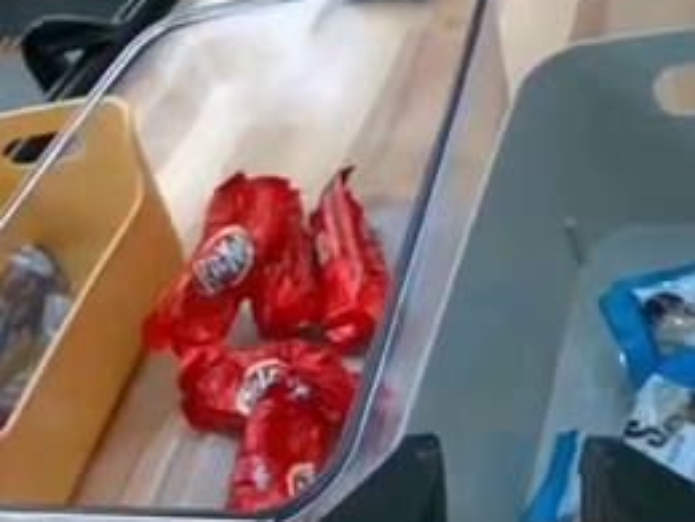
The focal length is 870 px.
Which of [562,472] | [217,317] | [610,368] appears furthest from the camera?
[217,317]

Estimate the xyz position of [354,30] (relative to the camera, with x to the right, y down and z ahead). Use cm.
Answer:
(0.6, -14.0, 54.4)

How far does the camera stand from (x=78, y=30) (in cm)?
61.9

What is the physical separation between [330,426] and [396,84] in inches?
9.24

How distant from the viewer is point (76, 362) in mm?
338

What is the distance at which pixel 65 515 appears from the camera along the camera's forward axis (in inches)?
7.42

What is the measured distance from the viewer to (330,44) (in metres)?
0.539

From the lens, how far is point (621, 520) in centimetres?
8.4

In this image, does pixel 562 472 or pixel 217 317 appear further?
pixel 217 317

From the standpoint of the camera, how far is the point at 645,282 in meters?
0.286

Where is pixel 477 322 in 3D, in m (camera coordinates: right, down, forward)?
(0.037, 0.017, 0.241)

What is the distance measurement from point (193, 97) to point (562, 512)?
384 mm

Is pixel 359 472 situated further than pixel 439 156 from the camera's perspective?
No

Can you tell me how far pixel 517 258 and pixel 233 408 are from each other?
0.120 meters

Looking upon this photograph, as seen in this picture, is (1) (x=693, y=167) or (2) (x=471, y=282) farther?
(1) (x=693, y=167)

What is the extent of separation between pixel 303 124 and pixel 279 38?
112mm

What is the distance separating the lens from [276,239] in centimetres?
36.2

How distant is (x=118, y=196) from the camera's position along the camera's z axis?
1.339 ft

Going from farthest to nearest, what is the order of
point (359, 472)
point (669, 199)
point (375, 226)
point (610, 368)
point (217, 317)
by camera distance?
point (375, 226) → point (217, 317) → point (669, 199) → point (610, 368) → point (359, 472)

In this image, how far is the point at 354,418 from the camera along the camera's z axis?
18.0cm

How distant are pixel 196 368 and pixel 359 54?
9.99 inches

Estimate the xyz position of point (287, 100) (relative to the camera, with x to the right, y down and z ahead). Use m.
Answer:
(-0.033, -0.091, 0.507)

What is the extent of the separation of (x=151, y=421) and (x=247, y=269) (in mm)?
72
